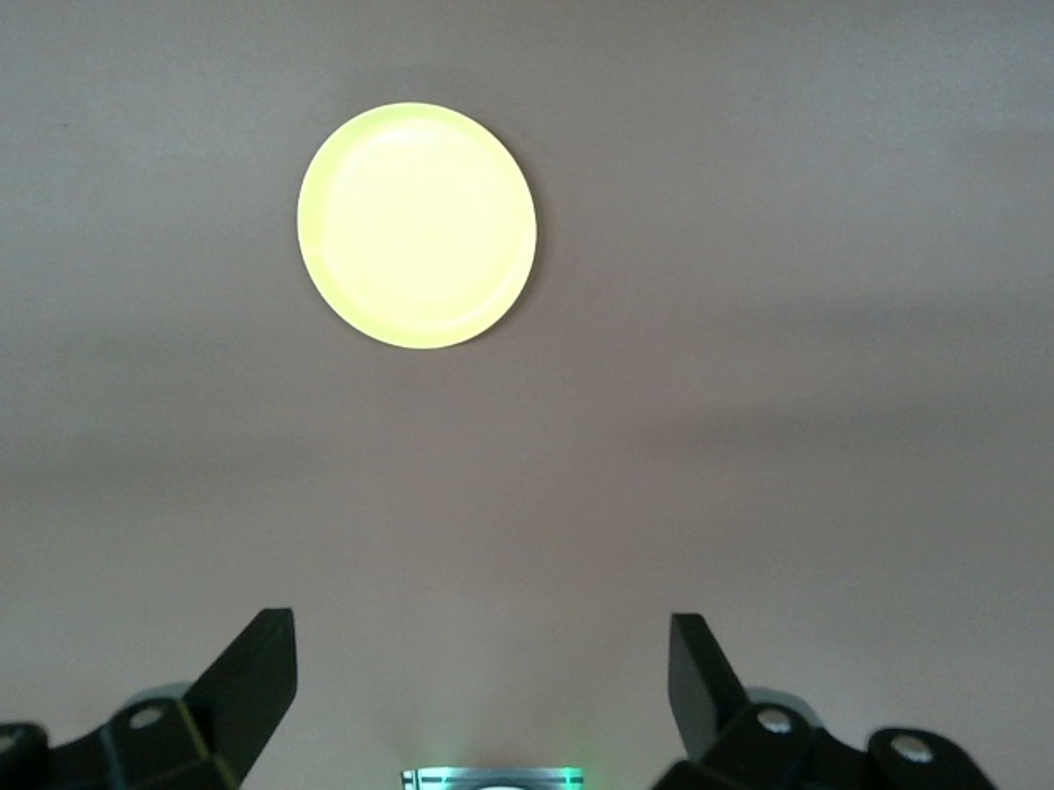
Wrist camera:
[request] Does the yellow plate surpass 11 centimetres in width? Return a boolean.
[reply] true
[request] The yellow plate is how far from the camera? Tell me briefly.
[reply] About 50.2 centimetres.
